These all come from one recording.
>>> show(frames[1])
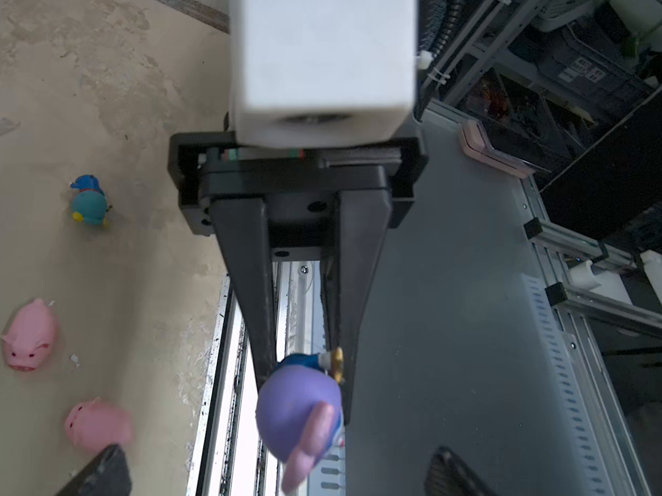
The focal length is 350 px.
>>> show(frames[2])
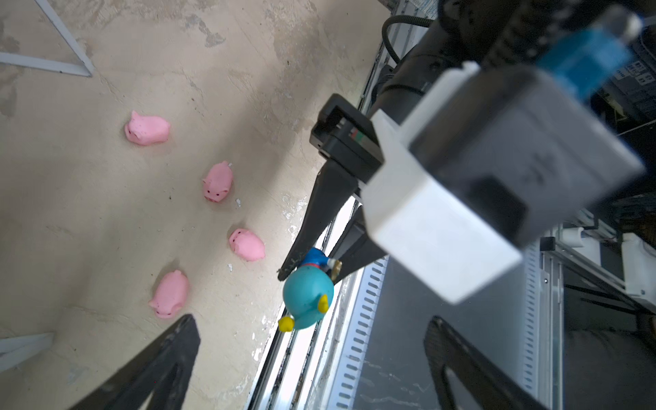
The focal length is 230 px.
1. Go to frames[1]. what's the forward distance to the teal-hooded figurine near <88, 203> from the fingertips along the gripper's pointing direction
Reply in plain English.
0.261 m forward.
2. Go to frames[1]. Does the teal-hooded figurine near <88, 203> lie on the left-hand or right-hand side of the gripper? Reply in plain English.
Left, that's it.
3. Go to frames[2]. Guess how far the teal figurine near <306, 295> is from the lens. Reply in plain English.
About 0.120 m.
